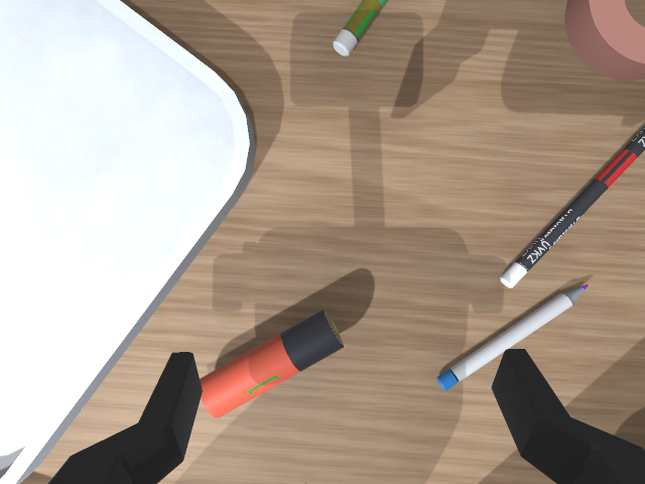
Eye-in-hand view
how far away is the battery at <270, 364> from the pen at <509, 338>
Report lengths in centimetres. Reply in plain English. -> That's roughly 11.8 centimeters.
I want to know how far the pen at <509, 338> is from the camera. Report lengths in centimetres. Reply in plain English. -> Looks like 20.1 centimeters.
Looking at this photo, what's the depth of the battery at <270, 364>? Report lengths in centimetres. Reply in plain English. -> 18.9 centimeters or so.
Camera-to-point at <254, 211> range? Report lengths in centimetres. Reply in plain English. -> It's roughly 21.0 centimeters from the lens.
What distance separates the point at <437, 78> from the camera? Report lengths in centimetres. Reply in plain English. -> Roughly 20.8 centimeters from the viewpoint.
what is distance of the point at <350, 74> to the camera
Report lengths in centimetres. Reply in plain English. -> That's 20.8 centimeters.
